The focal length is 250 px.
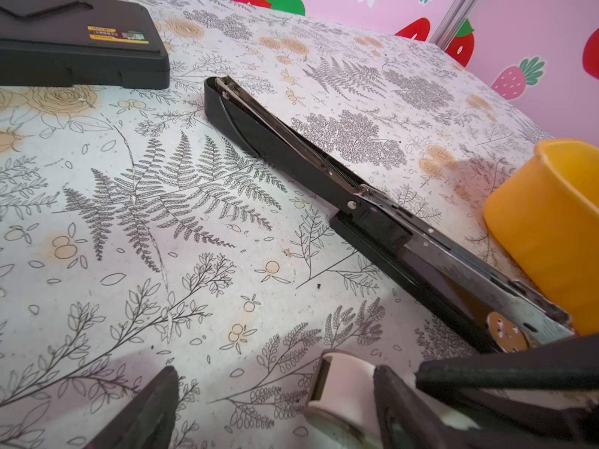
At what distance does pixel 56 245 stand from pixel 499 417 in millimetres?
207

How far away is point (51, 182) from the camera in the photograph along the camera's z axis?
13.2 cm

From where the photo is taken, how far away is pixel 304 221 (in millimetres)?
181

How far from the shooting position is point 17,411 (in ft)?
0.263

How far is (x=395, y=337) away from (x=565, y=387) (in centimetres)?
7.5

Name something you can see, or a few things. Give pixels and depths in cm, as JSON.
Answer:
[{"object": "long black stapler", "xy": [371, 217], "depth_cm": 17.1}]

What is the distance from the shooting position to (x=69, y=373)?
91mm

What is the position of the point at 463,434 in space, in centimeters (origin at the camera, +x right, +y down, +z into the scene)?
(5.0, 6.1, 8.0)

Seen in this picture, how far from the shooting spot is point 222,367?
0.369 ft

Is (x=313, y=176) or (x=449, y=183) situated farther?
(x=449, y=183)

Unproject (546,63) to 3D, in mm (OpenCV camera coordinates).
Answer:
(492, -301, 566)

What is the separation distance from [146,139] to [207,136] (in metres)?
0.044

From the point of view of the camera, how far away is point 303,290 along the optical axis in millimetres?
150

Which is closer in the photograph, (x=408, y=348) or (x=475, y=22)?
(x=408, y=348)

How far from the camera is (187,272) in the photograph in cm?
13.1

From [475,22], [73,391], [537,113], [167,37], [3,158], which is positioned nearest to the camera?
[73,391]

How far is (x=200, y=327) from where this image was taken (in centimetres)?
11.8

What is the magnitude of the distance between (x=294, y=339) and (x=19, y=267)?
0.443 feet
